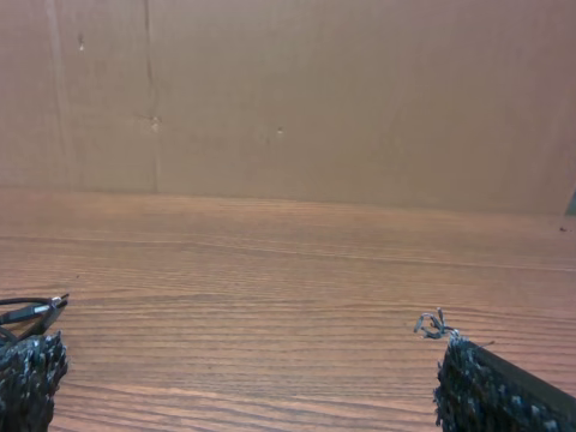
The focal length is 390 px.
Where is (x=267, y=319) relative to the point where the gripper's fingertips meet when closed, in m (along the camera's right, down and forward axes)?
(-0.012, 0.065, 0.279)

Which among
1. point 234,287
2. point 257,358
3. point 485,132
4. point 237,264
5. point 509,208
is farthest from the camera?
point 509,208

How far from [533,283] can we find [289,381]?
32.8cm

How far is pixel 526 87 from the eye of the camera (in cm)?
57.9

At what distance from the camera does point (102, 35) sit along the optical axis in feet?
1.711

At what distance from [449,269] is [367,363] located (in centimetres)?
20.5

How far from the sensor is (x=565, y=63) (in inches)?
22.37

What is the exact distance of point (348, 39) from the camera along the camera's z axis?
1.774 ft

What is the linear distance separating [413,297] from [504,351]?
0.307 ft

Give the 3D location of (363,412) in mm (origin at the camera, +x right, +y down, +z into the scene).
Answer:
(55, 145, 292)

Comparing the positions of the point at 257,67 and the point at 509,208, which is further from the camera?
the point at 509,208

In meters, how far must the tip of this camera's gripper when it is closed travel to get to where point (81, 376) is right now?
0.268

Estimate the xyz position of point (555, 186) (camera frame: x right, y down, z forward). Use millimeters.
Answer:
(419, -47, 647)

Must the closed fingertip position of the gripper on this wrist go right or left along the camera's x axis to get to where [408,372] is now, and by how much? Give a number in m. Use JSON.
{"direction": "right", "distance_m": 0.107}

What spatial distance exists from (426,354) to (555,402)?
308 millimetres

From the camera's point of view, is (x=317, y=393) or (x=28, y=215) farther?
(x=28, y=215)

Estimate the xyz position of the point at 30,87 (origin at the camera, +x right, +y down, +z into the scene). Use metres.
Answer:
(-0.384, -0.193, 0.545)

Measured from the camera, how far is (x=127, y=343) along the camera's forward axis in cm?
32.7

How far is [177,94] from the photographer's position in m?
0.560

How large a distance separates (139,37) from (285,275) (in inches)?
15.18

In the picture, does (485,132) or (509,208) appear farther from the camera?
(509,208)

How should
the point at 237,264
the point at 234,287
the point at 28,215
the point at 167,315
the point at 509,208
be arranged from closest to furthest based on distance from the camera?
the point at 167,315 < the point at 234,287 < the point at 237,264 < the point at 28,215 < the point at 509,208

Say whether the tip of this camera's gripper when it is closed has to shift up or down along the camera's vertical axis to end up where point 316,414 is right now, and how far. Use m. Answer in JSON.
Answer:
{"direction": "down", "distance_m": 0.110}

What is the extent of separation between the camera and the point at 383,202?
0.648 m

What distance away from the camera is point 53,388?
8.8 cm

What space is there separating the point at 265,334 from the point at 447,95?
1.432 ft

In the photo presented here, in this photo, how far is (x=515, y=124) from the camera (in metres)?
0.602
